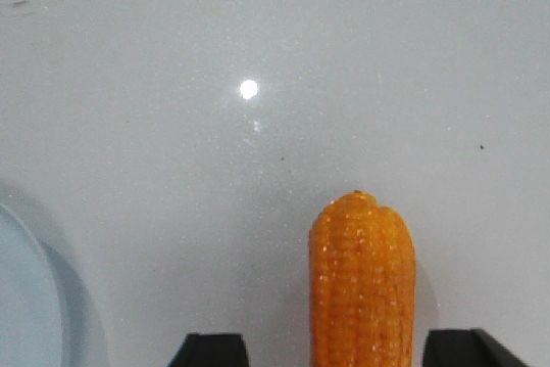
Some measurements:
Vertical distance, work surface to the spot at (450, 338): 131 millimeters.
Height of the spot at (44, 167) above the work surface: 0 millimeters.
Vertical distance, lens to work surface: 242 millimeters.
